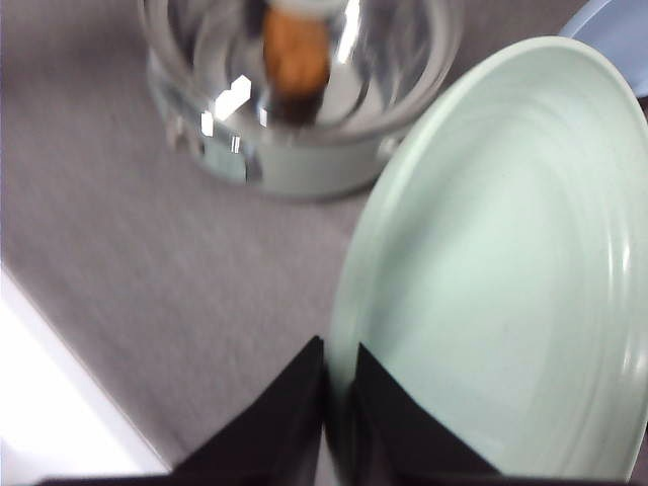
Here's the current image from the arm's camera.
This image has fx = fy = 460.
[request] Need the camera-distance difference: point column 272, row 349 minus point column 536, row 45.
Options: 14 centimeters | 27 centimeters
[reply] 27 centimeters
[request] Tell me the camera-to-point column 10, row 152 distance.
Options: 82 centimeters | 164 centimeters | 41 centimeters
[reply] 41 centimeters
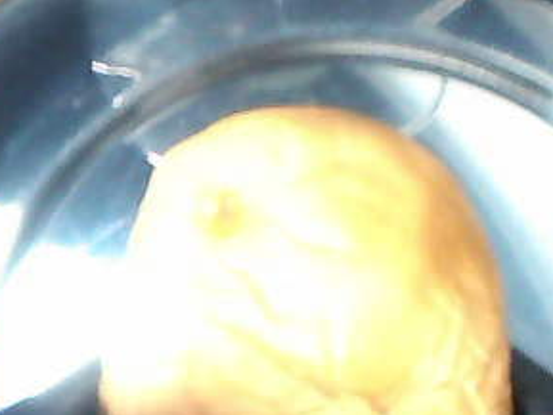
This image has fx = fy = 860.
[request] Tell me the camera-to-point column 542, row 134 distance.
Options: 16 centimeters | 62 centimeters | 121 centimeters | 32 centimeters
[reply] 16 centimeters
